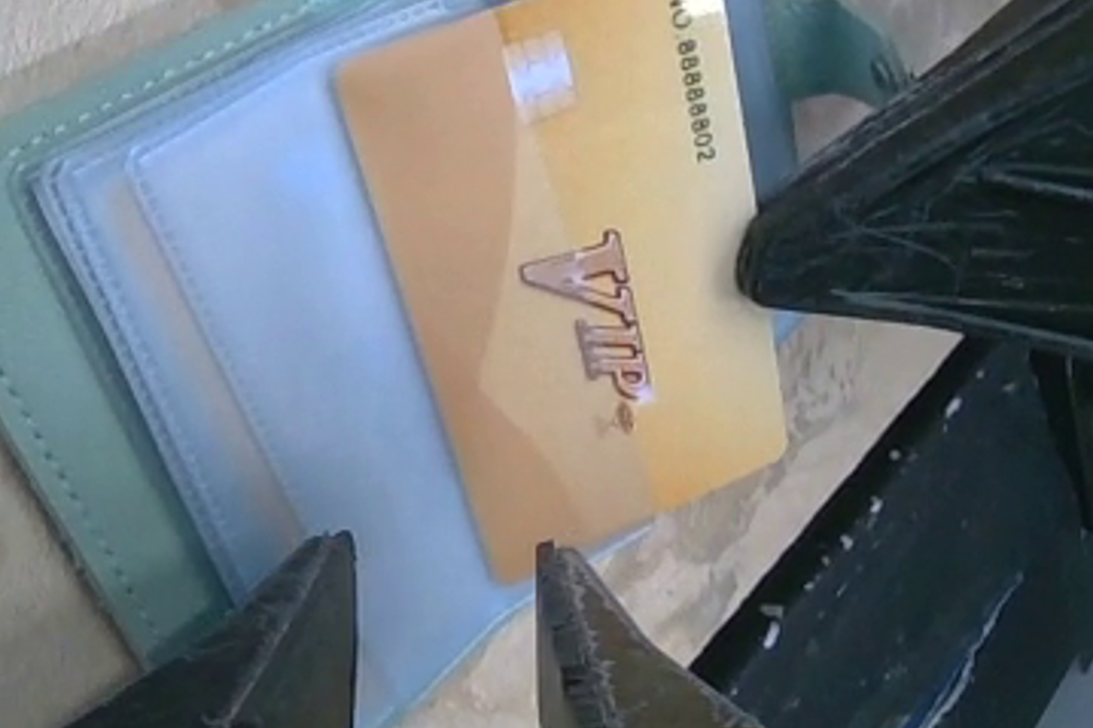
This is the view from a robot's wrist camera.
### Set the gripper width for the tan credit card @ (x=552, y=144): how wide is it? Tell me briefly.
From the image, the width of the tan credit card @ (x=552, y=144) is estimated at 0.052m.

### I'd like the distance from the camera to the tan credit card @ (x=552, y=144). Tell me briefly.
The range from the camera to the tan credit card @ (x=552, y=144) is 0.162m.

